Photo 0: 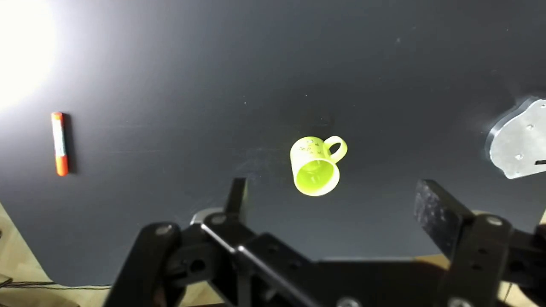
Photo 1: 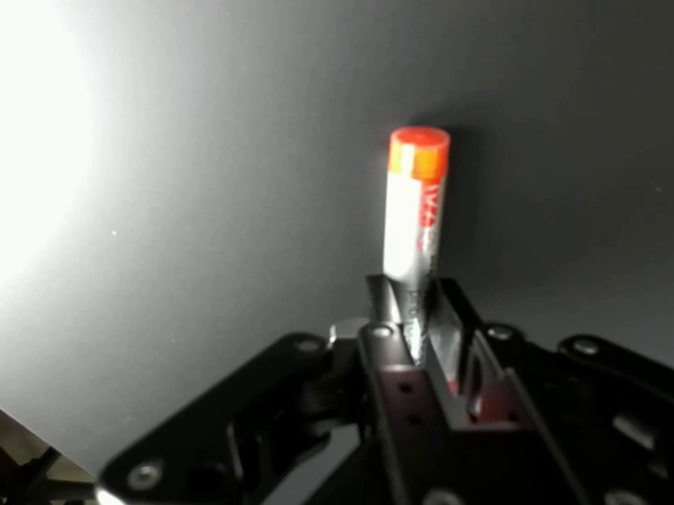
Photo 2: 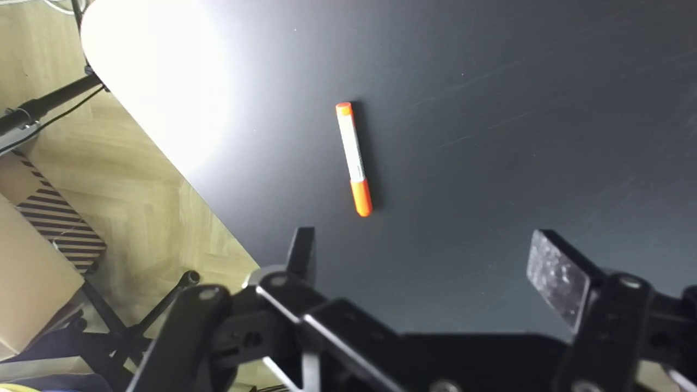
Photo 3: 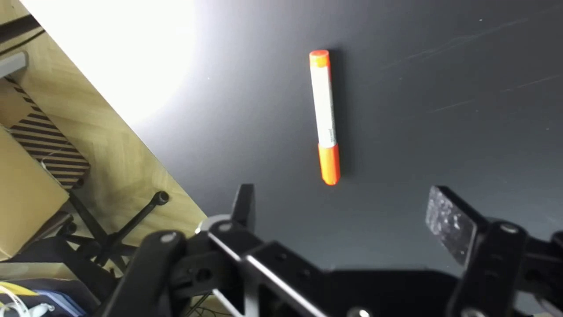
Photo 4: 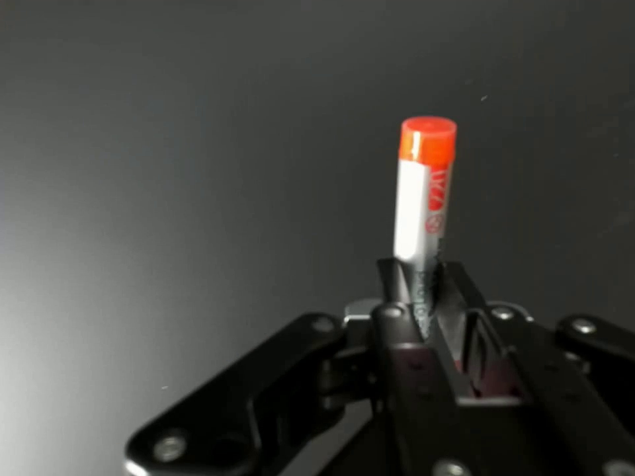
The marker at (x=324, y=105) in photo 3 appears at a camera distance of 310mm.
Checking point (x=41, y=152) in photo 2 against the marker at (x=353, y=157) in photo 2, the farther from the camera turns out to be point (x=41, y=152) in photo 2.
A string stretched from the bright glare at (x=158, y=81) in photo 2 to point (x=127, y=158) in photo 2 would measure 971mm.
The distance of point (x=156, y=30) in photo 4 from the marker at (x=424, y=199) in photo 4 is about 215mm.
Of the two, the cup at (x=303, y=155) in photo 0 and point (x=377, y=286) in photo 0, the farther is the cup at (x=303, y=155) in photo 0.
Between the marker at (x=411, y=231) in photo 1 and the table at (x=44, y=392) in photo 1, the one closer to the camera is the marker.
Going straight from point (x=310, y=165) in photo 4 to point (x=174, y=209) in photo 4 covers 80mm.
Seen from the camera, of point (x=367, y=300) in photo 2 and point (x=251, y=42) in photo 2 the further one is point (x=367, y=300) in photo 2.
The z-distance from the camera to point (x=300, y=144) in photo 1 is 163mm.
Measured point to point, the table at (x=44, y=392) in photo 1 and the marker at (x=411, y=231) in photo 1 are 179mm apart.
